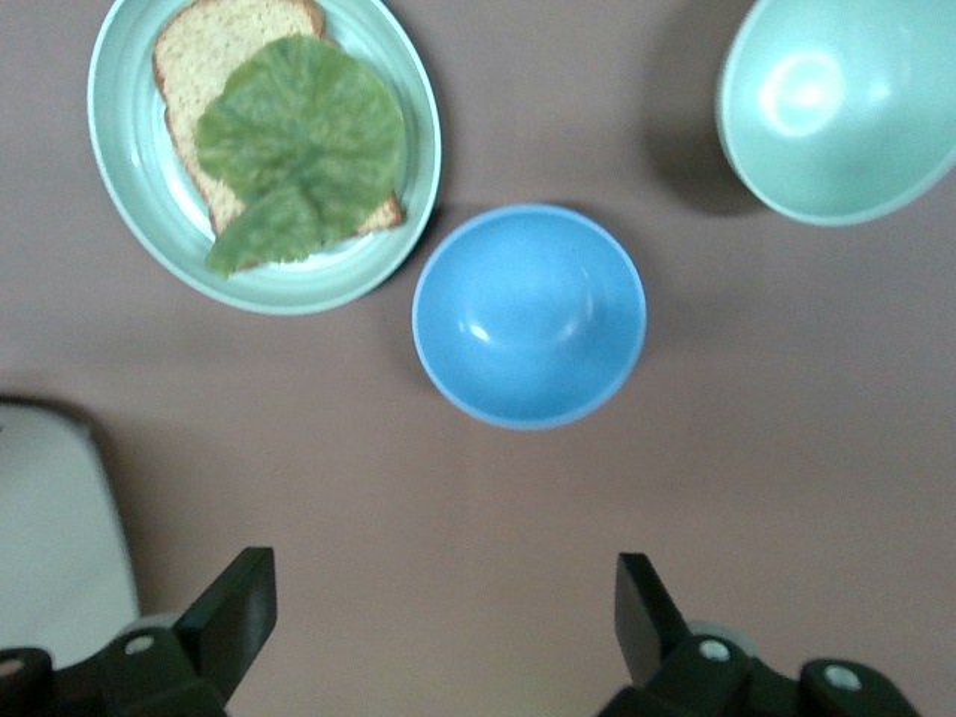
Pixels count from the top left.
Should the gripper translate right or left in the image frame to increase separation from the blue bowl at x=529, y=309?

Left.

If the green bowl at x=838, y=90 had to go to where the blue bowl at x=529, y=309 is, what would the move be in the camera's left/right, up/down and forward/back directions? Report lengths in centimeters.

Left 17.3 centimetres; down 12.1 centimetres; forward 5.1 centimetres.

